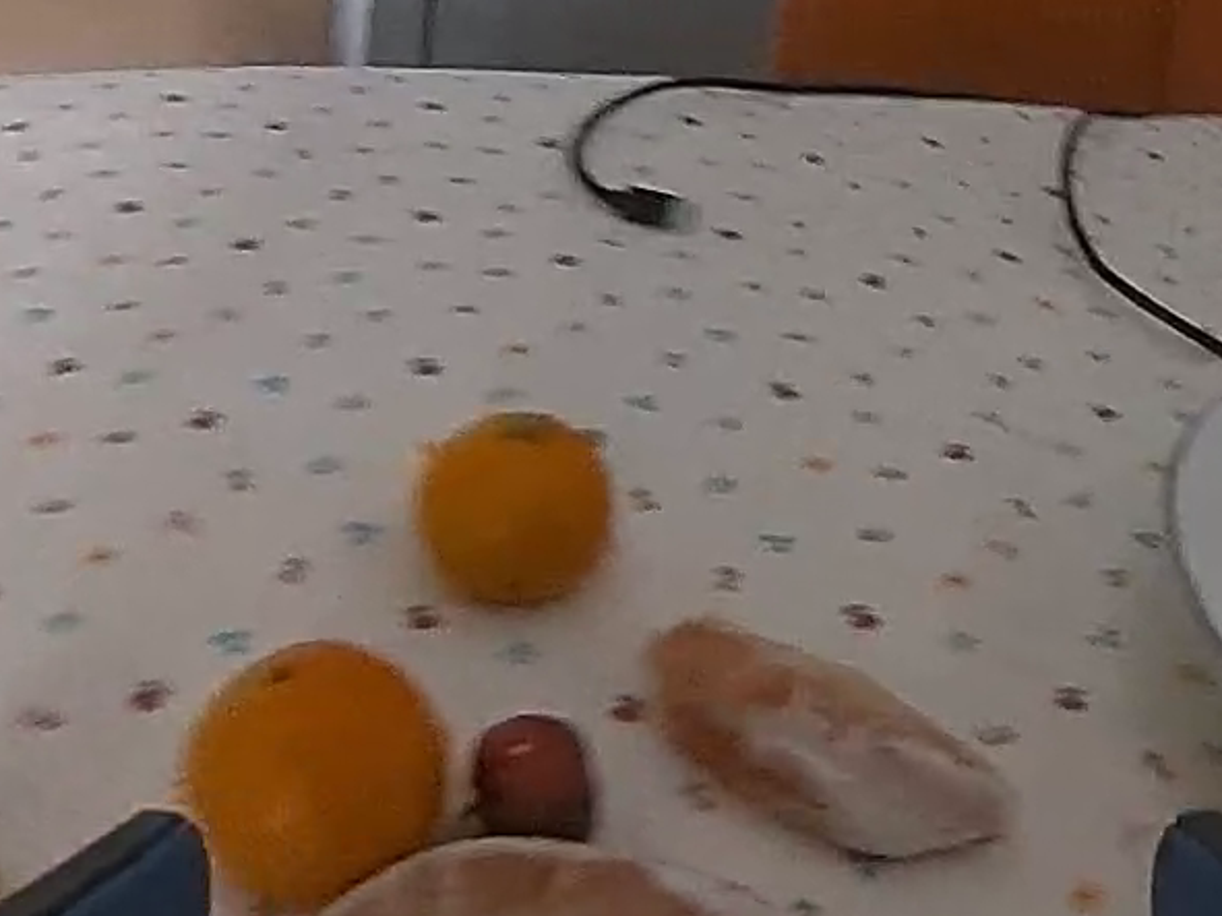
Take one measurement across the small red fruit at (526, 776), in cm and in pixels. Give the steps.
True span ≈ 2.0 cm
Endpoints: (470, 772), (594, 781)
Span in pixels = √((594 - 470)² + (781 - 772)²) = 124 px
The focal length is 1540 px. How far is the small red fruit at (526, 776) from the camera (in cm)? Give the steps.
Distance = focal length × true span / span in pixels = 1540 × 2.0 / 124 = 24.8 cm
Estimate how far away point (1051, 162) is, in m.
0.552
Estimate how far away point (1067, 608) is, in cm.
32.6
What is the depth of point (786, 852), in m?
0.261
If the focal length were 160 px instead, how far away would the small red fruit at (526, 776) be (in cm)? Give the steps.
Distance = focal length × true span / span in pixels = 160 × 2.0 / 124 = 2.6 cm
